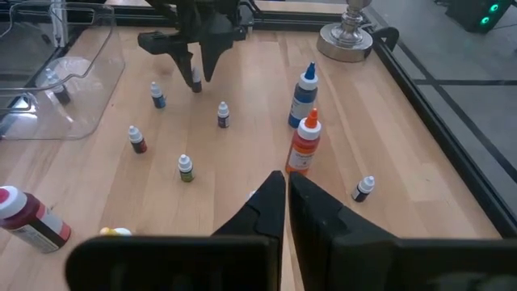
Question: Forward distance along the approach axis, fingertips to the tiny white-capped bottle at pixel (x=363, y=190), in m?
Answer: 0.211 m

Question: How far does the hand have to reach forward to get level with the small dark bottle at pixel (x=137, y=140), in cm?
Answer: 26.1 cm

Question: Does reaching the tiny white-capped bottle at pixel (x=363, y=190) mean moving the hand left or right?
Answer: Right

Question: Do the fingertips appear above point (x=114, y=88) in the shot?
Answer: No

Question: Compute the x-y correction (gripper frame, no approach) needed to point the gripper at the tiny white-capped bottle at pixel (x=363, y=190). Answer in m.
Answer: Right 0.130 m and down 0.125 m

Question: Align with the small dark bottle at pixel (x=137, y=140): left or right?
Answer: Left

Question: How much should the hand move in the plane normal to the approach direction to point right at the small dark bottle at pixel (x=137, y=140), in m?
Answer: Left 0.185 m and down 0.072 m

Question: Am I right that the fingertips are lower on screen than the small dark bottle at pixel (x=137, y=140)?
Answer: Yes

